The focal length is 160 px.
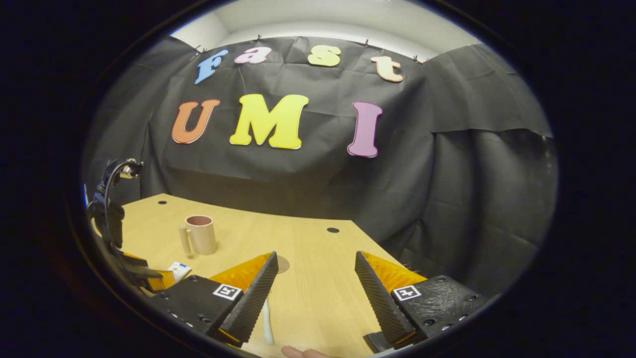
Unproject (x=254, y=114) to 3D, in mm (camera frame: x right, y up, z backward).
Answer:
(-324, 387, -672)

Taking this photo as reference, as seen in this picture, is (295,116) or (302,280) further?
(295,116)

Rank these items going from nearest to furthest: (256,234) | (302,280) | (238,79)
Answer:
(302,280), (256,234), (238,79)

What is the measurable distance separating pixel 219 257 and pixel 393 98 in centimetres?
104.0

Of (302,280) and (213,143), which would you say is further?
(213,143)

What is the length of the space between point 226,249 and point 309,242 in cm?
26.6

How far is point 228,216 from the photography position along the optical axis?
23.55 inches

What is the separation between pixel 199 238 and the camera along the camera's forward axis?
272 mm

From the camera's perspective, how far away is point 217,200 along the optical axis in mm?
702

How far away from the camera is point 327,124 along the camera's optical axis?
689mm

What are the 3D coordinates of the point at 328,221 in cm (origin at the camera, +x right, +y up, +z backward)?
(4.1, -20.4, -73.6)

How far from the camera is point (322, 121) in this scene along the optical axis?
0.690m

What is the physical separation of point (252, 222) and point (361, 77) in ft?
3.288

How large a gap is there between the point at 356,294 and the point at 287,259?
20.3 centimetres

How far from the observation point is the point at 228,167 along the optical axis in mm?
681

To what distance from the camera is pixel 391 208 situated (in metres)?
0.736

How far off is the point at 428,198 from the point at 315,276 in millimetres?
703

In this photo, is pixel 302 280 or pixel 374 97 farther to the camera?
pixel 374 97

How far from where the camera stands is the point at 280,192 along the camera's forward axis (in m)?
0.729

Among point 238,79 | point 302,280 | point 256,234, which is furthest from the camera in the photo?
point 238,79

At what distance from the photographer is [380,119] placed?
26.86 inches

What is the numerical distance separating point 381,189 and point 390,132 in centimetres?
32.9

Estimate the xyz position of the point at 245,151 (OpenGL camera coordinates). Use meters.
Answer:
(-0.351, 0.174, -0.686)
